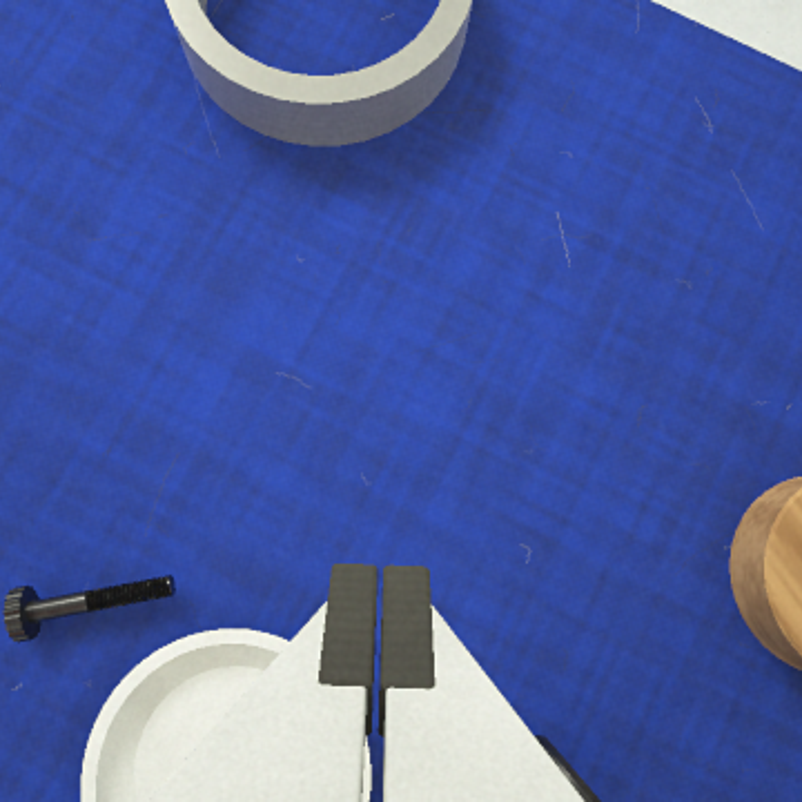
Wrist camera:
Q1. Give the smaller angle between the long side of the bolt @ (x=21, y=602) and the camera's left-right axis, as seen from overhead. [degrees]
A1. approximately 11°

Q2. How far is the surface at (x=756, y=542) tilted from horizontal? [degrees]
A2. approximately 89°

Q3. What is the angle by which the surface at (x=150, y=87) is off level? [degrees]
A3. approximately 0°

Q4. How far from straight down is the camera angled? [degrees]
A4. approximately 10°

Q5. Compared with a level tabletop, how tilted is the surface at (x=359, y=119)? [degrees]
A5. approximately 90°

